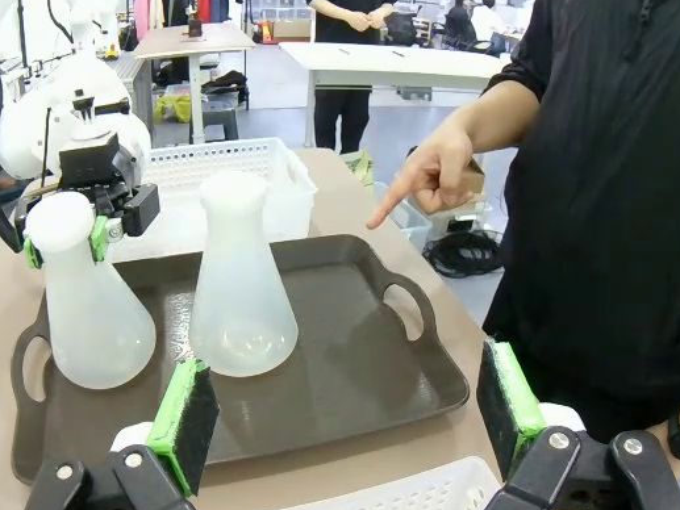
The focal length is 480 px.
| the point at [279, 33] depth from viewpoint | 563.2 centimeters |
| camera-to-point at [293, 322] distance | 48.2 centimeters |
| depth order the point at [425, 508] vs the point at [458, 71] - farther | the point at [458, 71] |
